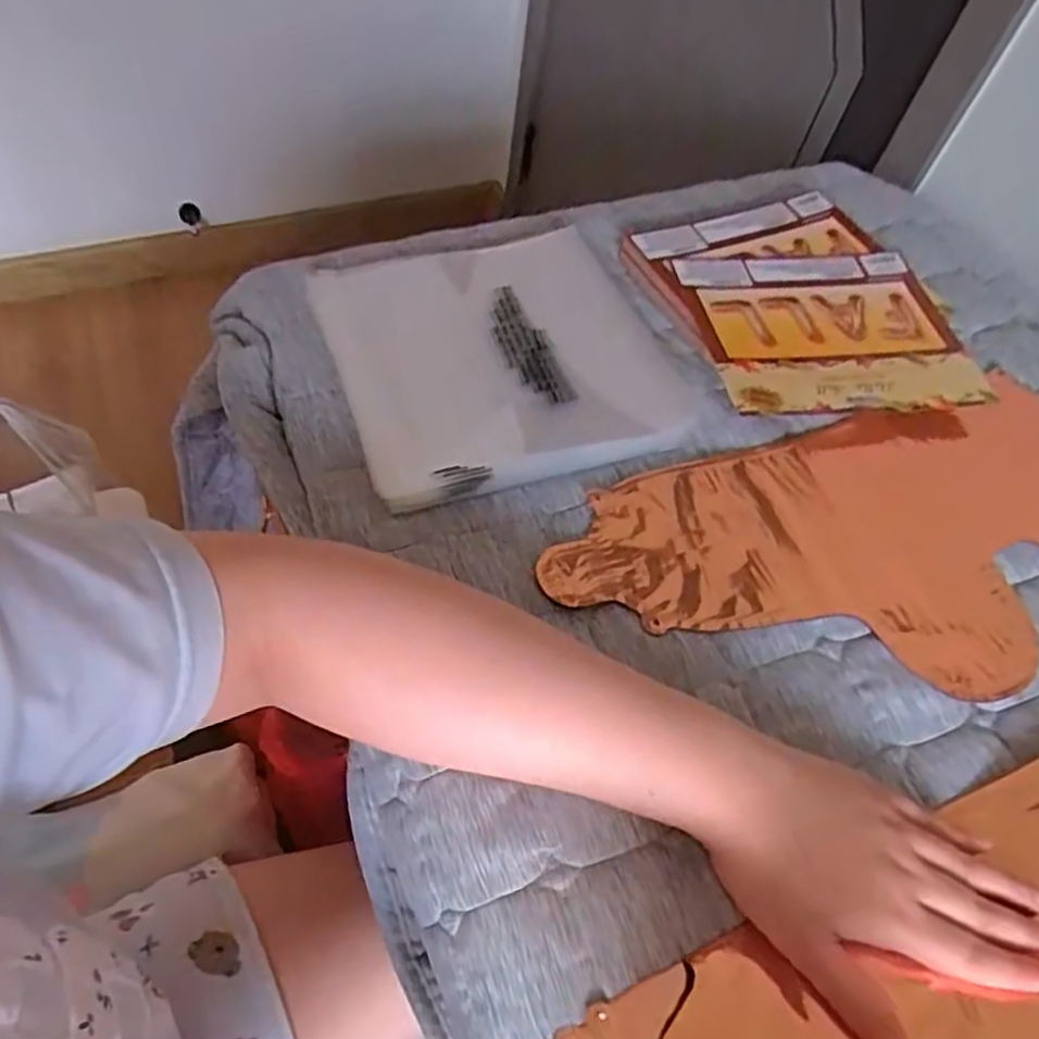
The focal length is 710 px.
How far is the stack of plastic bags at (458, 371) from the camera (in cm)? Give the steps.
Edges: (348, 407), (654, 335)
Physical span: about 21.7 cm
Span in the image = sqrt((654 - 348)^2 + (407 - 335)^2) = 314 px
Depth = focal length * physical span / span in the image = 710 * 21.7 / 314 = 49.1 cm
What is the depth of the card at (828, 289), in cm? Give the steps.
Edges: (623, 238), (989, 395)
Physical span: about 29.7 cm
Span in the image = sqrt((989 - 623)^2 + (395 - 238)^2) = 398 px
Depth = focal length * physical span / span in the image = 710 * 29.7 / 398 = 53.0 cm
